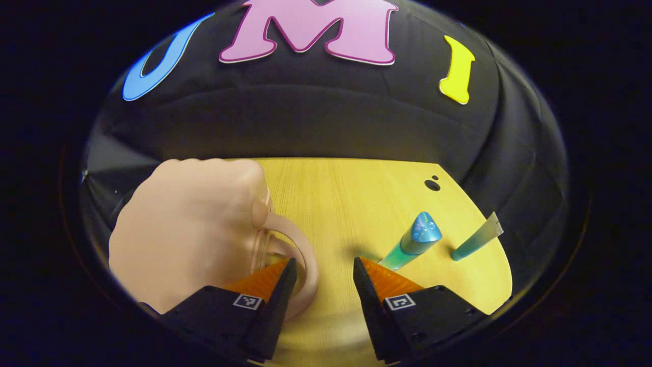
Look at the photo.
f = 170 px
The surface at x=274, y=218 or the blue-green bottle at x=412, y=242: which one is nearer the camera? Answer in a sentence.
Checking the surface at x=274, y=218 against the blue-green bottle at x=412, y=242, the one with less depth is the blue-green bottle at x=412, y=242.

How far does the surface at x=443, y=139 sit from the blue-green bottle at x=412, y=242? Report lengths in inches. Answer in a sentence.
The real-world distance between the blue-green bottle at x=412, y=242 and the surface at x=443, y=139 is approximately 18.2 inches.

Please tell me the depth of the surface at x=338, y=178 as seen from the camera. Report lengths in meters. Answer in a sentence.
Relative to the camera, the surface at x=338, y=178 sits at a depth of 0.418 meters.

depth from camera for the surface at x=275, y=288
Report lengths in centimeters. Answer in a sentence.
The range from the camera to the surface at x=275, y=288 is 8.6 centimeters.

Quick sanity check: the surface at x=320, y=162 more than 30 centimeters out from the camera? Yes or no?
Yes

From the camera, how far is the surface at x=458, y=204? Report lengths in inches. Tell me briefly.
The surface at x=458, y=204 sits 14.0 inches from the camera.

